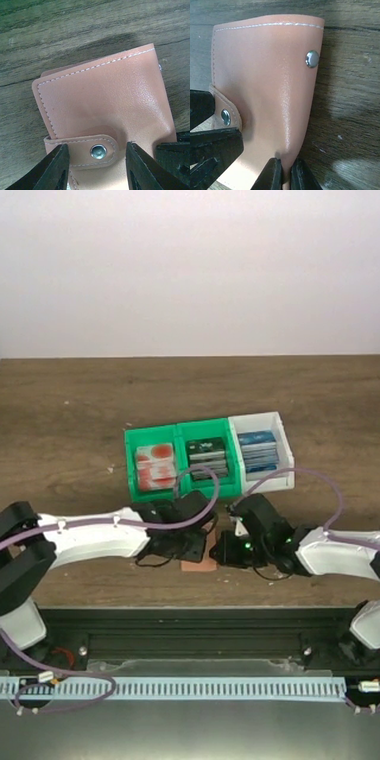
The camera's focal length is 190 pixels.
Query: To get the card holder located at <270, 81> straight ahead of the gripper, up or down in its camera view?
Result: up
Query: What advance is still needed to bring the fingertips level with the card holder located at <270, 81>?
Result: around 0.007 m
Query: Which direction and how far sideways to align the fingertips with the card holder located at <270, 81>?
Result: 0.007 m to the left
